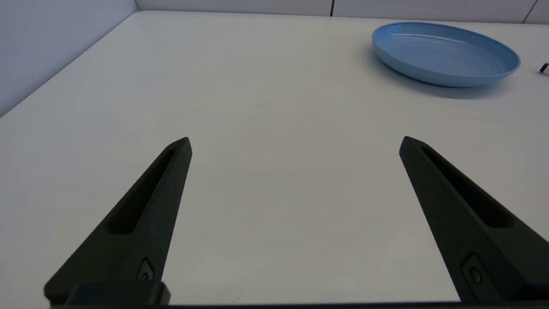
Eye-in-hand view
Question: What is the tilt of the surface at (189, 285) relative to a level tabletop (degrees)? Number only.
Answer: 0

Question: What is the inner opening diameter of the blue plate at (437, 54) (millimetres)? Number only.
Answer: 191

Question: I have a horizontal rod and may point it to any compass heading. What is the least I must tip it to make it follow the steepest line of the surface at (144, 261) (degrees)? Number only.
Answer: 86

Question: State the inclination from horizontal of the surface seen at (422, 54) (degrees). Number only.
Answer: 2

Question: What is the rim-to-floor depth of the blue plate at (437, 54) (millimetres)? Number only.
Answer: 23

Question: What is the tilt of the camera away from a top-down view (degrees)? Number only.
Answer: 48

